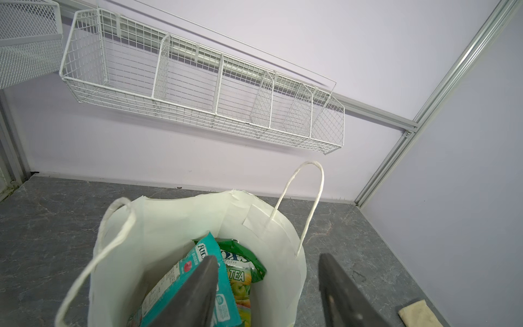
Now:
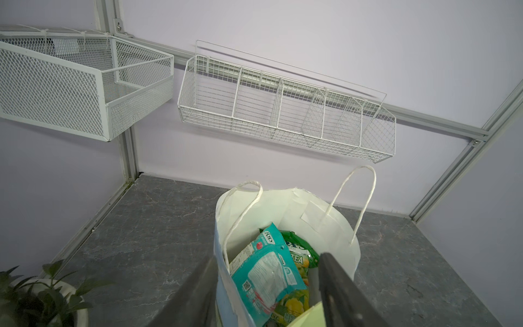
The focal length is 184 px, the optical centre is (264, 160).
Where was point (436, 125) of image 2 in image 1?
[378, 116]
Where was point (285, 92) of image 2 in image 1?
[229, 73]
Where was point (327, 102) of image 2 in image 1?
[277, 88]
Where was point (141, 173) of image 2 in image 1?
[34, 174]
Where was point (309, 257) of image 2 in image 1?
[252, 270]
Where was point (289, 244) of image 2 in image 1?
[230, 257]
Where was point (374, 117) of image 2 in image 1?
[324, 107]
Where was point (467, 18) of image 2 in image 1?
[407, 10]
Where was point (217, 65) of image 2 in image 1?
[134, 27]
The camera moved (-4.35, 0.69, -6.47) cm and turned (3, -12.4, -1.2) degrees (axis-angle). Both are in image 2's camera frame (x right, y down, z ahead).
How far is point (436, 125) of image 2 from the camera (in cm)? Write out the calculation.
In image 1: (378, 116)
Lens distortion: small
Without the rotation = (378, 116) rotated by (-3, 12.4, 1.2) degrees = (442, 122)
Shift in x = 442 - 436 = 6 px, too small to triangulate
Depth: about 61.4 cm
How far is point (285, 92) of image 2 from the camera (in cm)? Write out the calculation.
In image 1: (229, 73)
Lens distortion: small, but non-square pixels can throw off triangulation
Depth: about 55.0 cm
